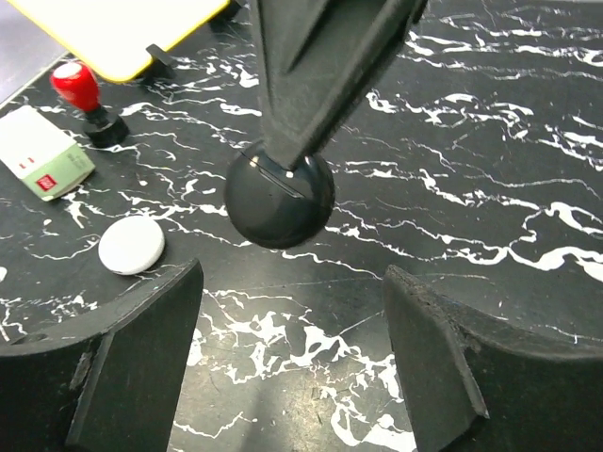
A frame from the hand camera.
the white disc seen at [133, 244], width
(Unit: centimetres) 5.0
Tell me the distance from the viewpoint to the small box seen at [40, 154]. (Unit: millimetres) 324
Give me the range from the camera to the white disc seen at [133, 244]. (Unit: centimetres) 28.5
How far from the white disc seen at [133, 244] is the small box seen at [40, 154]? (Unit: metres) 0.132
